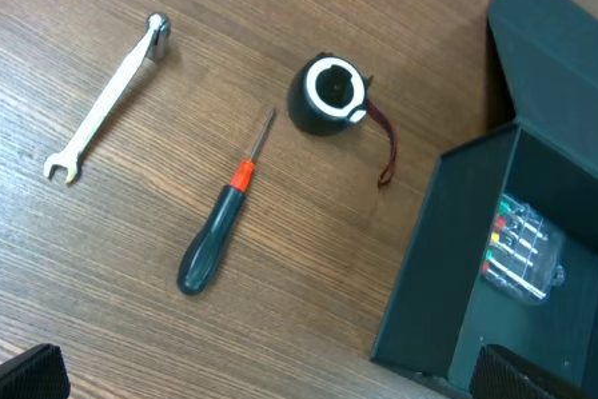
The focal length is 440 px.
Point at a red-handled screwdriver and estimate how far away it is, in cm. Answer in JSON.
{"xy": [206, 252], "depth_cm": 28.0}
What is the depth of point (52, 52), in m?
0.29
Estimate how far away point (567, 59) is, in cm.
43.2
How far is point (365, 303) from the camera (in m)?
0.32
